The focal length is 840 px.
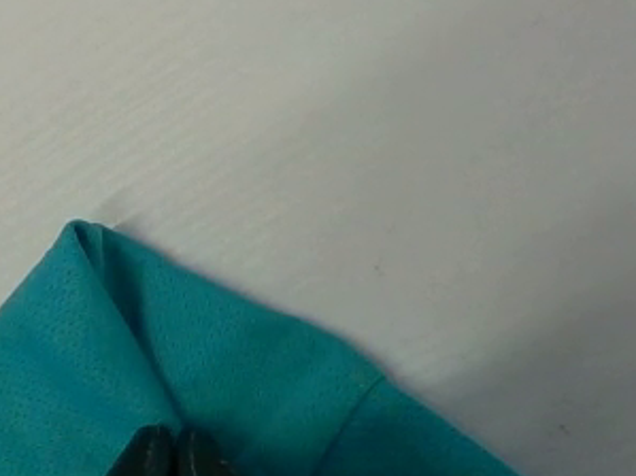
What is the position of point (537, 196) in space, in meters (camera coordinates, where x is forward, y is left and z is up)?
(0.142, -0.034, 0.006)

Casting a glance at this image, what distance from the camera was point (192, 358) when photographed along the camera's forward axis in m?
0.144

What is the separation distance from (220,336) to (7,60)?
0.258ft

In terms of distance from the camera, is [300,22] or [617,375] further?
[300,22]

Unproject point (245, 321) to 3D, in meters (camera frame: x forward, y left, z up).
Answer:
(0.143, 0.012, -0.014)

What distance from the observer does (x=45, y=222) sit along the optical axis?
6.38 inches

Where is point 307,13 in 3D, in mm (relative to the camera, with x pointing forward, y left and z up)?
(158, 3, 40)

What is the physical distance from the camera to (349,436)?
5.32 inches

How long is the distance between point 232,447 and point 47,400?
37mm

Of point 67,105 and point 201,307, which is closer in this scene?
point 201,307

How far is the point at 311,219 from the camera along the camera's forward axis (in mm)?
150

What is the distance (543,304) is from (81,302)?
3.07 inches

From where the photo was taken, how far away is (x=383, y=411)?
13.4 cm

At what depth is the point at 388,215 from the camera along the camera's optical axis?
5.77 inches

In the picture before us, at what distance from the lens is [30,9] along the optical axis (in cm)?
17.4

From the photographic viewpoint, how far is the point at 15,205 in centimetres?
16.5

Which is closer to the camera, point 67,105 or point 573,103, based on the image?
point 573,103

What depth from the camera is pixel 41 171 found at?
16.5 centimetres

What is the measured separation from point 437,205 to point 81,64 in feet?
0.252

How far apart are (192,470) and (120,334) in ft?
0.126

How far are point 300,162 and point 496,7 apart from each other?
0.041 meters
